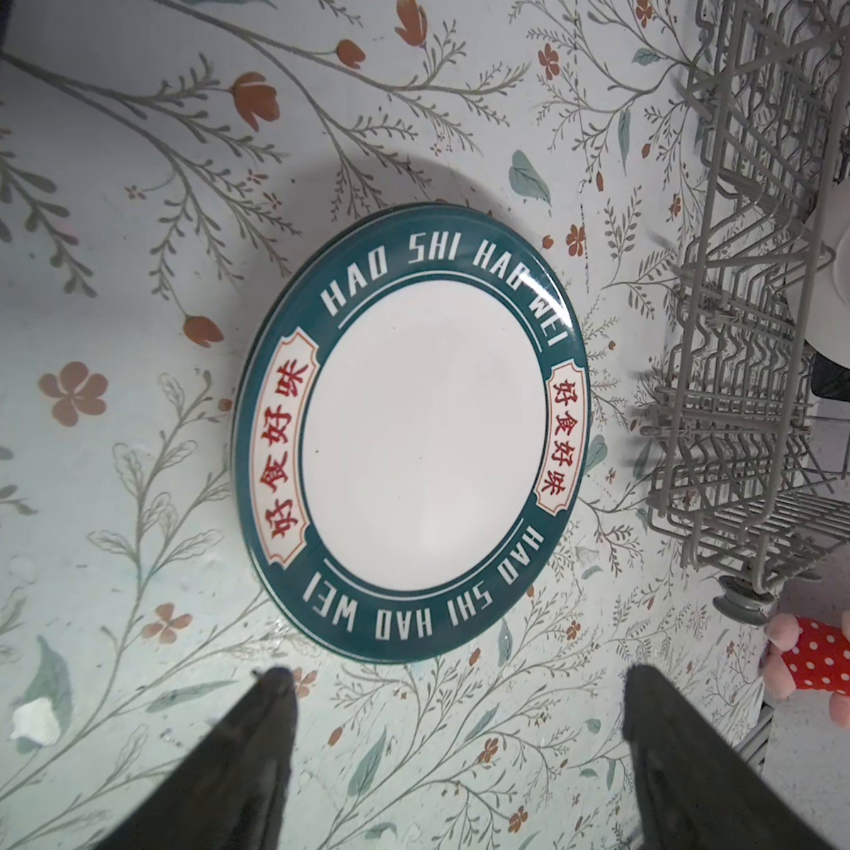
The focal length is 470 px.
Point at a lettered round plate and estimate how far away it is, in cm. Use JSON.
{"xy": [414, 397], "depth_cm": 19.7}
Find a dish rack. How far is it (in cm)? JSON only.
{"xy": [783, 98], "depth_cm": 35.6}
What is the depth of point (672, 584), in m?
0.391
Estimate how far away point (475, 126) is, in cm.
20.4
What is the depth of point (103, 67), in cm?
13.0
